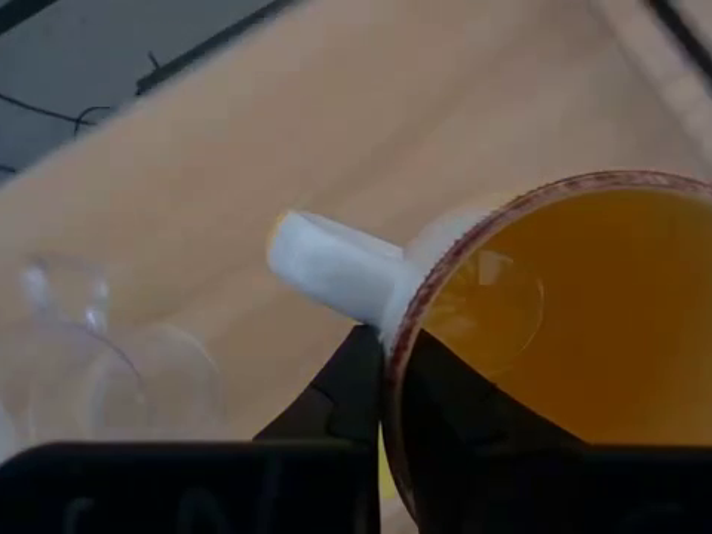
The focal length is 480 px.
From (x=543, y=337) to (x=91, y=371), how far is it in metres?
0.202

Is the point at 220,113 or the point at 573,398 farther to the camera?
the point at 220,113

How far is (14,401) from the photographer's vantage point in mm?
224

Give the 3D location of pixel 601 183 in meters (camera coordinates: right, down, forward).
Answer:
(0.044, -0.015, 0.087)

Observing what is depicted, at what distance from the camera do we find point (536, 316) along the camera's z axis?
0.140 metres

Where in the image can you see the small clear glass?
(95,364)

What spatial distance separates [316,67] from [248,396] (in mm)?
162

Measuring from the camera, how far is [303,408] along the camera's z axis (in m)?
0.068

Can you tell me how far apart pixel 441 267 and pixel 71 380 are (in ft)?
0.695

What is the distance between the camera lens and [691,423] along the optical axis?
113 mm

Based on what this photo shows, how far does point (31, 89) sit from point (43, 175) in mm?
1404

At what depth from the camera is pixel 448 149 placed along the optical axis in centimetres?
23.2

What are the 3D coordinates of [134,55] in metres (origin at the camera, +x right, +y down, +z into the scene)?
(-0.620, -0.590, 1.329)

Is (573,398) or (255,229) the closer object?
(573,398)

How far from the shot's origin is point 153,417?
0.730 ft

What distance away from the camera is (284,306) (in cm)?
22.7

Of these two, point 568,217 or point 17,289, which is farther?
point 17,289

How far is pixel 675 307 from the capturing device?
0.114 m
